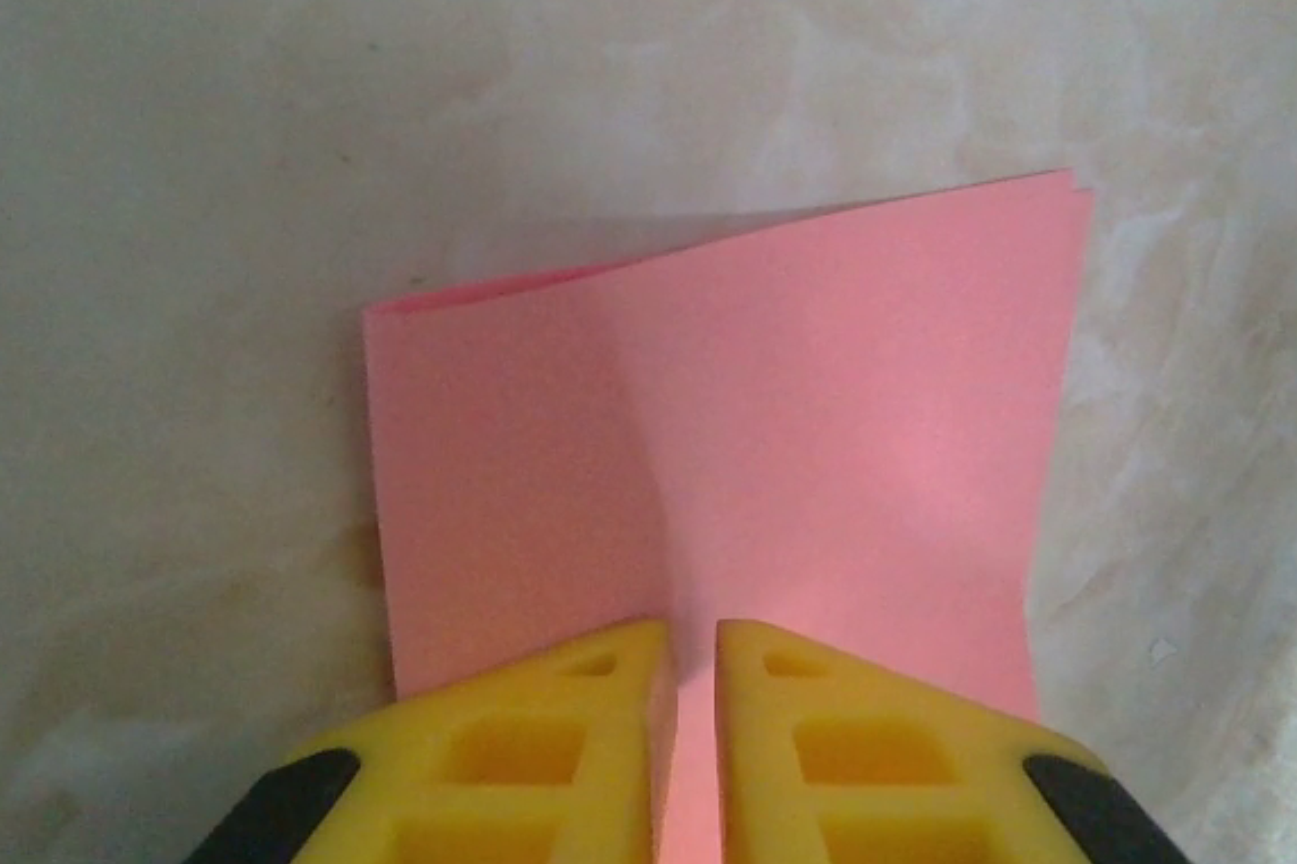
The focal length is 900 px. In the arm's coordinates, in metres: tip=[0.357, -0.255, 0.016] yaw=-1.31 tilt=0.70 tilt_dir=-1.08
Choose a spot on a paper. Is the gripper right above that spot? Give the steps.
Paper: at (783, 425)
Where the gripper would land: (681, 655)
Error right in the picture ≈ 0.013 m
Error up in the picture ≈ 0.024 m
Picture right, in the arm's axes = (cos(yaw), sin(yaw)) = (cos(-1.31), sin(-1.31)) = (0.258, -0.966)
Picture up, in the arm's axes = (-sin(yaw), cos(yaw)) = (0.966, 0.258)
Move = error right * picture right + error up * picture up = 0.013 * (0.258, -0.966) + 0.024 * (0.966, 0.258) = (0.027, -0.006) m
Goal = tip + move = (0.357, -0.255) + (0.027, -0.006) = (0.384, -0.261) m
Distance to move = sqrt(0.027^2 + (-0.006)^2) = 0.028 m
Lined up (within 0.02 m)? 0.028 >= 0.02, so no
